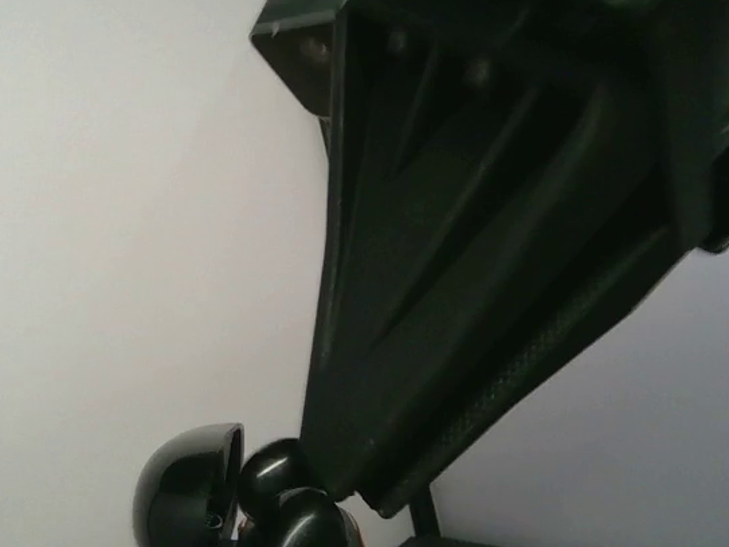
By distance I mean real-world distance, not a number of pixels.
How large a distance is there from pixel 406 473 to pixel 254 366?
653 mm

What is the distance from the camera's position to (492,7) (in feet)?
0.32

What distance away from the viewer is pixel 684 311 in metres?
0.67

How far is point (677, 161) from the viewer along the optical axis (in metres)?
0.10

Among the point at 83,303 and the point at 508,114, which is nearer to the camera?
the point at 508,114

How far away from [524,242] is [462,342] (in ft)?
0.06

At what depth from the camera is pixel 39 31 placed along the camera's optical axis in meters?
0.59

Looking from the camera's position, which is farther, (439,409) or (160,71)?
(160,71)

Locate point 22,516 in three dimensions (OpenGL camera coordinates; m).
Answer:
(-0.320, -0.228, -0.506)

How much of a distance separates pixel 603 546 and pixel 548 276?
797mm

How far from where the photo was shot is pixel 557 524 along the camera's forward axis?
31.44 inches

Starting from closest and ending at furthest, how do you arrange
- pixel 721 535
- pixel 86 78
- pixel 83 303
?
pixel 83 303, pixel 86 78, pixel 721 535

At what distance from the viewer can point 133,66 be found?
0.67 metres

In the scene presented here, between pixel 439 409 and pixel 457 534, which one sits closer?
pixel 439 409

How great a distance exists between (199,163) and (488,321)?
683 millimetres

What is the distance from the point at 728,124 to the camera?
10.9 centimetres

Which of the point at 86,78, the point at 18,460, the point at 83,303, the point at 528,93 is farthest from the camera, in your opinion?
the point at 86,78

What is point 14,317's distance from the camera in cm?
52.8

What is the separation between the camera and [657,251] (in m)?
0.12

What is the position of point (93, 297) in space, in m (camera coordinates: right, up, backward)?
(-0.288, -0.025, -0.591)

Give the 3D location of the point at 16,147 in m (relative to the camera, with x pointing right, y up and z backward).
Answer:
(-0.350, 0.128, -0.553)

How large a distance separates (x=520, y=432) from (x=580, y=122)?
30.73 inches
